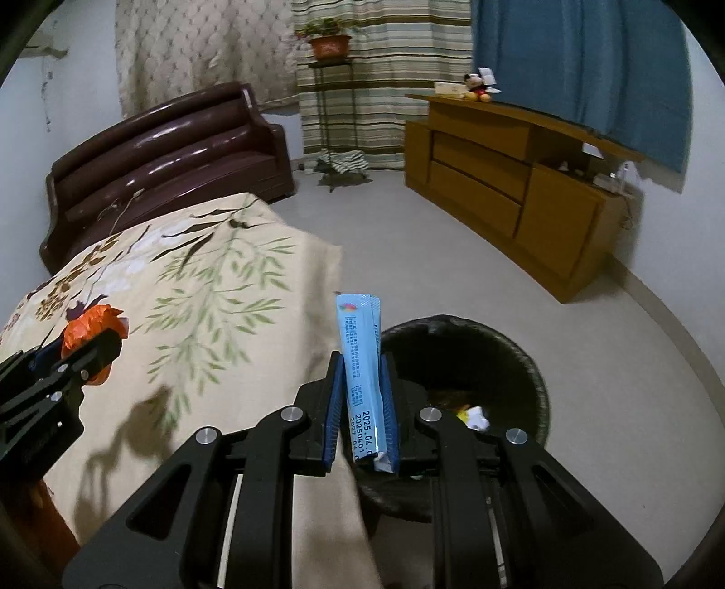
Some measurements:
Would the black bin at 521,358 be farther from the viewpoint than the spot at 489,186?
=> no
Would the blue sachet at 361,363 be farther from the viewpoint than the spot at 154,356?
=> no
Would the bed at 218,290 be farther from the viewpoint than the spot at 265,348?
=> yes
